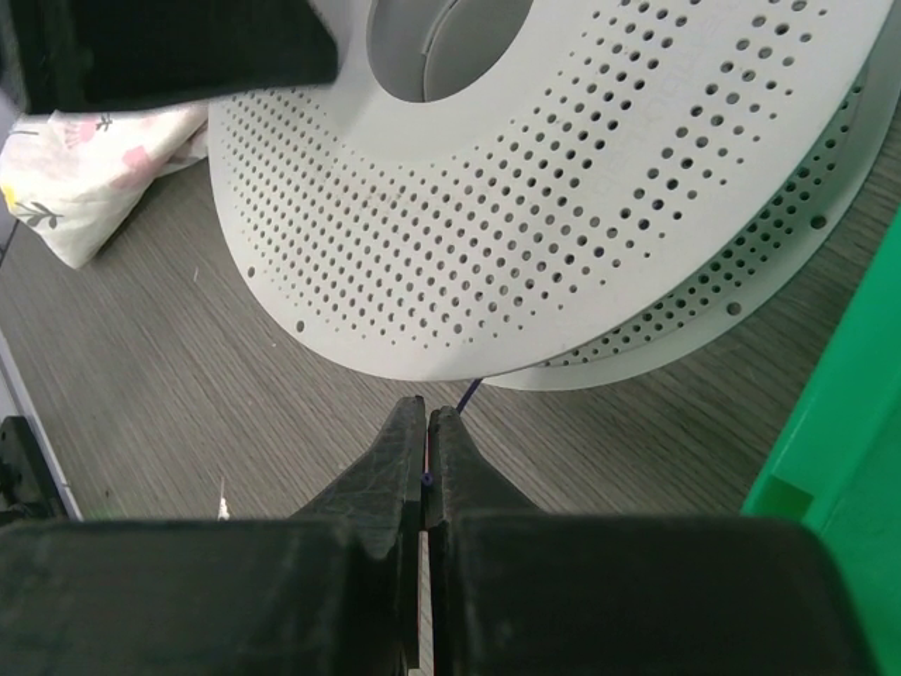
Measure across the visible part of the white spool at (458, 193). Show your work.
Actual size ~ 18.6 cm
Opposite edges: (216, 193), (852, 193)
Apparent size = 852 - 216 = 636 px
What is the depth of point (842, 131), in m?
0.159
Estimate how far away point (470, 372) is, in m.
0.137
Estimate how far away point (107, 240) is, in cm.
37.4
